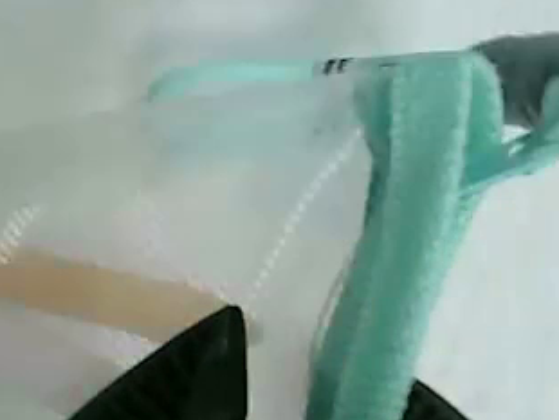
farther from viewpoint pixel column 264, row 321 vs pixel column 372, row 2:
pixel column 372, row 2
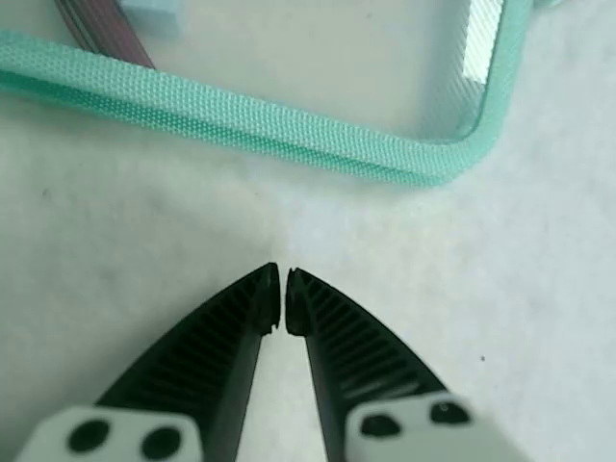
farther from viewpoint pixel column 449, row 412 vs pixel column 85, row 102:
pixel column 85, row 102
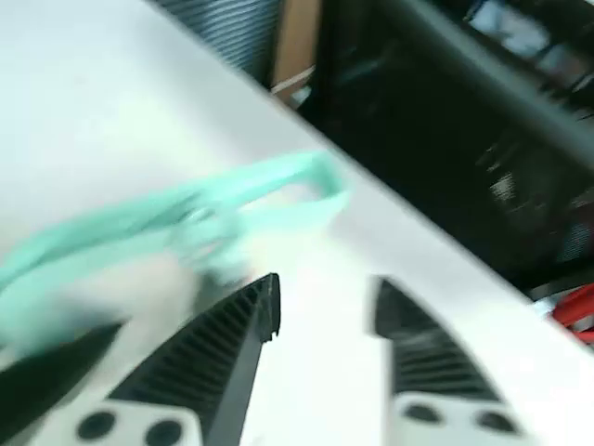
farther from viewpoint pixel column 142, row 119 vs pixel column 393, row 173:
pixel column 393, row 173
